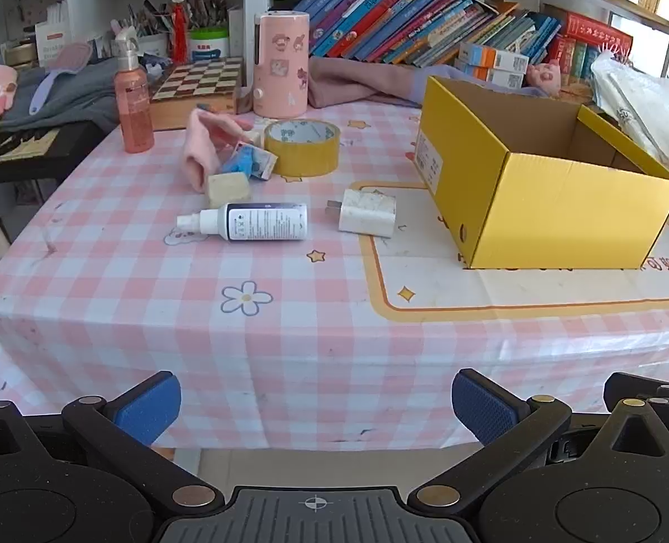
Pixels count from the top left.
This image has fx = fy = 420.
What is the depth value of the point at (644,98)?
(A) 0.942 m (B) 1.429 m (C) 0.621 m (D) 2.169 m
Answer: C
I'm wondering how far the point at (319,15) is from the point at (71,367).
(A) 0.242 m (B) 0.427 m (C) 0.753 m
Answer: C
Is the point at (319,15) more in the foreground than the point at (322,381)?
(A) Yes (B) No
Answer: B
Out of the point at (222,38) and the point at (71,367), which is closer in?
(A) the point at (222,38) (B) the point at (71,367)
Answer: B
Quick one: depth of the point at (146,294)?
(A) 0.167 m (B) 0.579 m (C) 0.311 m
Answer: C
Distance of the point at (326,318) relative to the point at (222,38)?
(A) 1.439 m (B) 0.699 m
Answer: B
